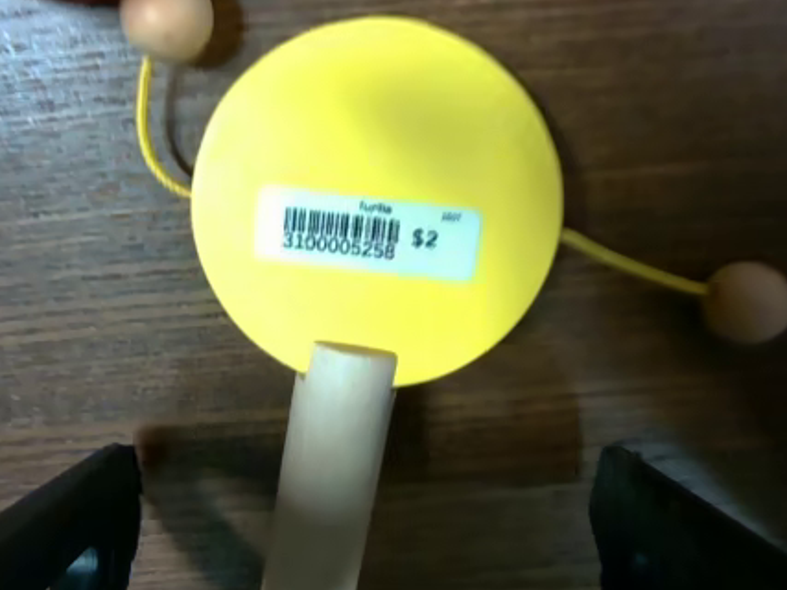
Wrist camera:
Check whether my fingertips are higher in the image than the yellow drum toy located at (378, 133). No
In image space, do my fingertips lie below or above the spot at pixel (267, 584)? Above
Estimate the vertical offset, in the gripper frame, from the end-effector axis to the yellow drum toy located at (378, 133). Up 53 mm
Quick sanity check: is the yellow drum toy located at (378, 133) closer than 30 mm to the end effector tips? No
